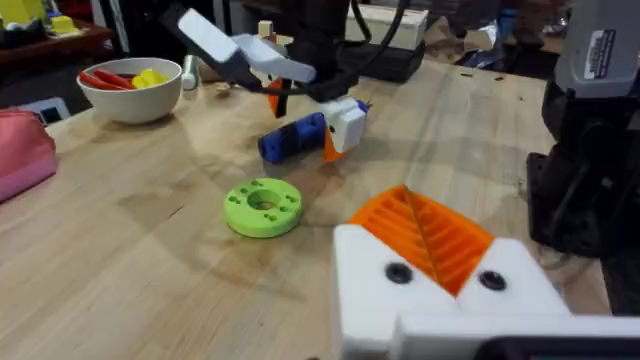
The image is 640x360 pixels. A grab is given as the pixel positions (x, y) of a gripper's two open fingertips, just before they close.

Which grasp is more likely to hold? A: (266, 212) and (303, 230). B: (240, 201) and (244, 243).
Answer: A

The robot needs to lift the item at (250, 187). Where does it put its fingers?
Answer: [[241, 251], [266, 205]]

